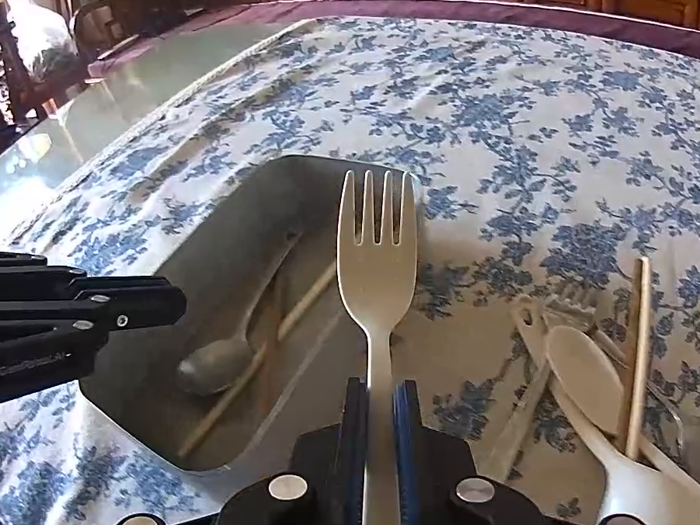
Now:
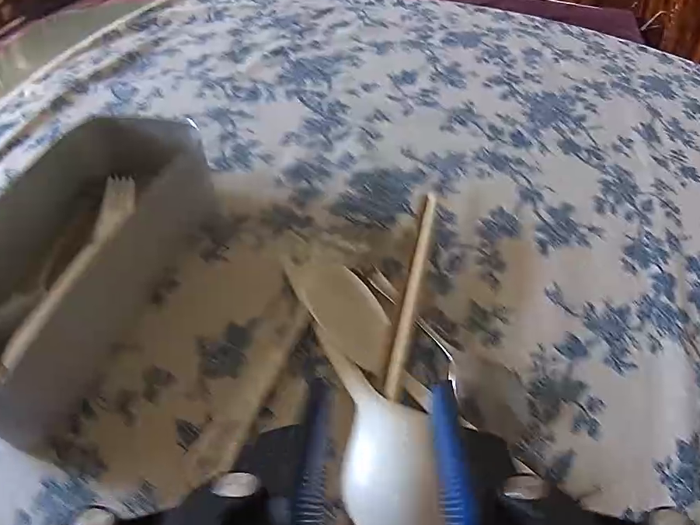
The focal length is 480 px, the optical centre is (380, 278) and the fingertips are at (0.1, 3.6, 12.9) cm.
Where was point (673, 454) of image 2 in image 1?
out of view
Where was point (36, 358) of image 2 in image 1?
[283, 423]
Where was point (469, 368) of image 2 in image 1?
[687, 427]
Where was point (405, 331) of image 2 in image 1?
[639, 394]
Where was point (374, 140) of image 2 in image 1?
[569, 192]
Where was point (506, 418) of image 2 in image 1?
out of view
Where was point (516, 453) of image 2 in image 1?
out of view
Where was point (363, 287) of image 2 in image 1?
[597, 350]
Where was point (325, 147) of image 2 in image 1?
[524, 198]
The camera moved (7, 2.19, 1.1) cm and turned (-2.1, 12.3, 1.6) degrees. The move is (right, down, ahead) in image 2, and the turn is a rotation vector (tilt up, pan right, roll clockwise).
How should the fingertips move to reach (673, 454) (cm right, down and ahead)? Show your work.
In image 1: out of view, so can't triangulate
Estimated depth ~ 18.4 cm
Right of the camera ~ 13.8 cm
Down from the camera ~ 8.3 cm
Offset = (right, down, depth) - fingertips = (13.8, 8.3, 18.4) - (0.1, 3.6, 12.9) = (13.7, 4.7, 5.5) cm
Between the fingers? no
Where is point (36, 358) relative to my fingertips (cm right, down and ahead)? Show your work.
In image 1: (283, 423)
Lens distortion: too large to triangulate
Estimated depth ~ 16.7 cm
Right of the camera ~ -14.9 cm
Down from the camera ~ 3.5 cm
Offset = (right, down, depth) - fingertips = (-14.9, 3.5, 16.7) - (0.1, 3.6, 12.9) = (-15.0, -0.1, 3.8) cm
Between the fingers? no
